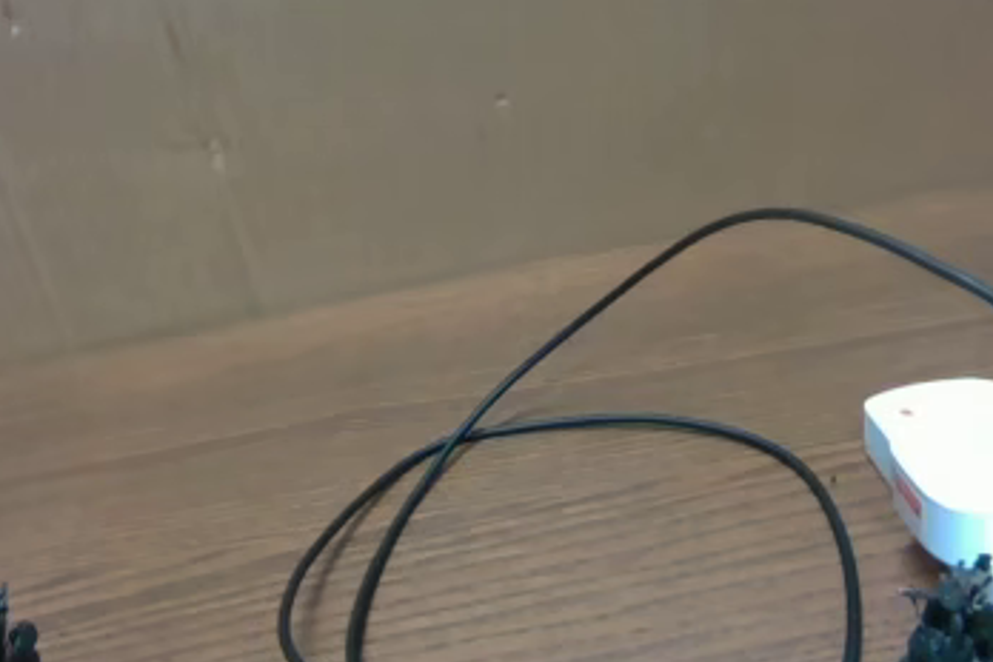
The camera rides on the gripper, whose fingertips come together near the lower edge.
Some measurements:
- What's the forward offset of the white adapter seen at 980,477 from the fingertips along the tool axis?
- about 17.0 centimetres
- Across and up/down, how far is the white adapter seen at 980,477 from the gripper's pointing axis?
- 16.2 centimetres right, 10.1 centimetres down
